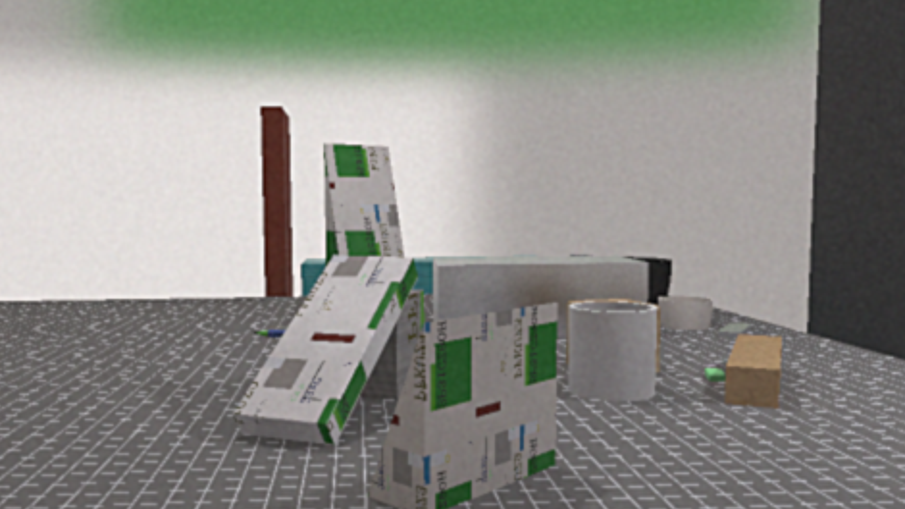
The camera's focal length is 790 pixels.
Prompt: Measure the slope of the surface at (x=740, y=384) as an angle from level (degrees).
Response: About 90°.

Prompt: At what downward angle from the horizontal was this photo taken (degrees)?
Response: About 3°.

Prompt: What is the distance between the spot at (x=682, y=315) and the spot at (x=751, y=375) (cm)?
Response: About 31.4 cm.

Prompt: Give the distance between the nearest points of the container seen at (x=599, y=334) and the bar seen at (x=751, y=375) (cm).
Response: About 4.4 cm.

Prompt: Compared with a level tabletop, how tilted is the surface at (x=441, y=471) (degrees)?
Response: About 90°.

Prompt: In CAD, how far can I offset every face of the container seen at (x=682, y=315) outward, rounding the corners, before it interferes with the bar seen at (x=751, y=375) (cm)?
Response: About 17.8 cm.

